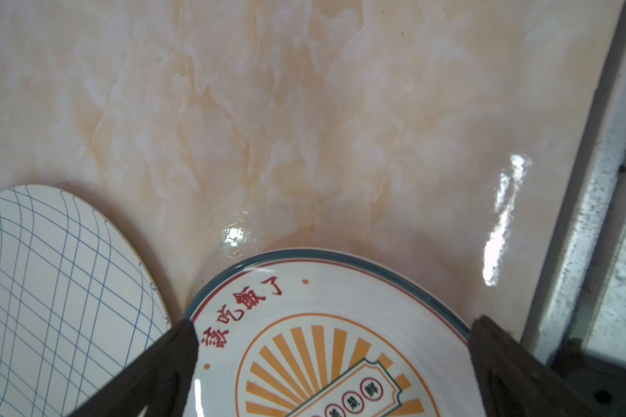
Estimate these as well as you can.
**How far left/right, up/down and in/out from the fingertips is the orange sunburst plate @ (323, 356)? Use cm.**
Left: 0.3 centimeters, down: 6.8 centimeters, forward: 3.6 centimeters

**Looking at this photo, what's the depth of the blue-gridded plate @ (48, 296)? Use cm.**
Approx. 22.2 centimeters

**The gripper must shift which way to line up with the blue-gridded plate @ (48, 296), left or right?**
Left

